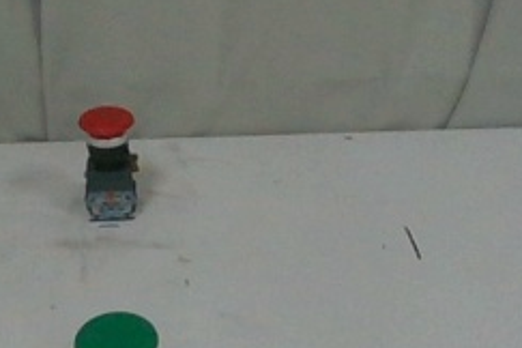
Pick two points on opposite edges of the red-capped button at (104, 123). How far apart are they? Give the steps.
Physical size ≈ 3.6 cm
Edges: (80, 123), (134, 123)
Size in pixels = 134 − 80 = 54 px
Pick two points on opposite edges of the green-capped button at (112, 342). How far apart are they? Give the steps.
Physical size ≈ 3.7 cm
Edges: (76, 342), (157, 342)
Size in pixels = 157 − 76 = 81 px
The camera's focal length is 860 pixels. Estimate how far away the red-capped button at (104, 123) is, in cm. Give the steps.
Depth = focal length × physical size ÷ size in pixels = 860 × 3.6 ÷ 54 = 57.3 cm
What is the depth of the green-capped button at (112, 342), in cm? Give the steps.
Depth = focal length × physical size ÷ size in pixels = 860 × 3.7 ÷ 81 = 39.3 cm
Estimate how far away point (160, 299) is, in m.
0.535
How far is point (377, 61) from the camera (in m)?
0.670
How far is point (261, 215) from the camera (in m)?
0.611
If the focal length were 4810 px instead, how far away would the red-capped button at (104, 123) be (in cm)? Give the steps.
Depth = focal length × physical size ÷ size in pixels = 4810 × 3.6 ÷ 54 = 320.7 cm
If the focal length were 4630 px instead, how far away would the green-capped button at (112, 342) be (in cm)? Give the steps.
Depth = focal length × physical size ÷ size in pixels = 4630 × 3.7 ÷ 81 = 211.5 cm
